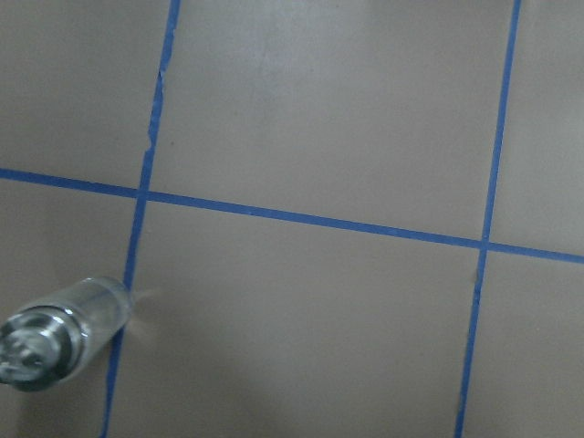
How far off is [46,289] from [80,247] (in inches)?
2.06

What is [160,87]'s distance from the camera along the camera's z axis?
0.440 m

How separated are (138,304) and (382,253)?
273 mm

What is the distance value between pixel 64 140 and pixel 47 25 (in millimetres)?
116

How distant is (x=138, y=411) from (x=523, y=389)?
1.500ft

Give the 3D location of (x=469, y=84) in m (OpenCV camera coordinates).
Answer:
(0.214, -0.162, 0.512)

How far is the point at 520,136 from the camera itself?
0.526 metres

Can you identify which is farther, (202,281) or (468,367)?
(468,367)

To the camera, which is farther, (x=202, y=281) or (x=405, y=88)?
(x=405, y=88)

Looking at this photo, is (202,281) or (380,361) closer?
(202,281)

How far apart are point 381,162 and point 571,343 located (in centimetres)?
34.5

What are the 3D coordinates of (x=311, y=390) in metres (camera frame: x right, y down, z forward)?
(0.021, 0.193, 0.471)

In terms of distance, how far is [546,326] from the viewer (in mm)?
533

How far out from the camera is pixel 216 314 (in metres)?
0.451

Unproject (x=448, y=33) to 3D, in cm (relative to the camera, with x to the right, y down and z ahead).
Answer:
(18.7, -22.2, 50.7)

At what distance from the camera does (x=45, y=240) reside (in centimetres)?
41.7

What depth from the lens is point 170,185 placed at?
0.441 meters

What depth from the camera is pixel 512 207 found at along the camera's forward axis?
52.3 centimetres

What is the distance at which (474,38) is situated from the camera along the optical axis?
20.23 inches

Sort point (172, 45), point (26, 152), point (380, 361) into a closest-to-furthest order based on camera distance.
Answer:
point (26, 152), point (172, 45), point (380, 361)

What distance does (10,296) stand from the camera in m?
0.411

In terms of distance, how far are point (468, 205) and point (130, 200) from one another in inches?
15.24

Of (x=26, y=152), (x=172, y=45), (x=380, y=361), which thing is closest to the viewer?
(x=26, y=152)
